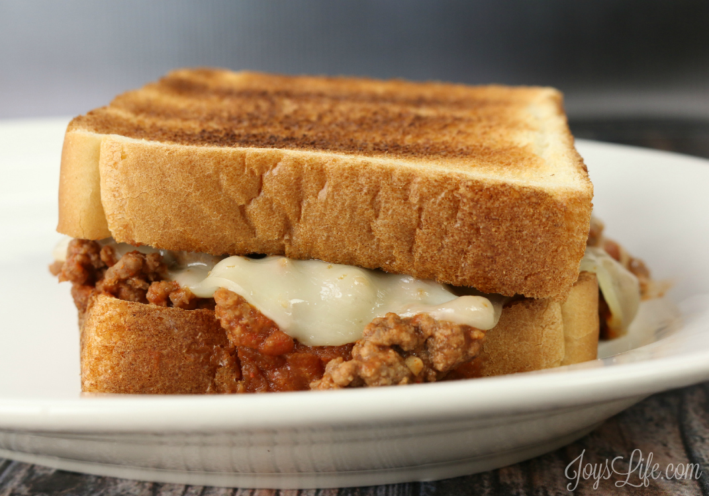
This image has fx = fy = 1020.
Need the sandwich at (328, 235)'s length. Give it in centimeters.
11.7
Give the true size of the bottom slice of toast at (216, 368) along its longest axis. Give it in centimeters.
11.2
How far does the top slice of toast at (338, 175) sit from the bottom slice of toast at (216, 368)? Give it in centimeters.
5.0
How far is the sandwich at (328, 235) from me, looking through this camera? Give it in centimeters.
21.9
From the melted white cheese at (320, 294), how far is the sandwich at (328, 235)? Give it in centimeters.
1.3
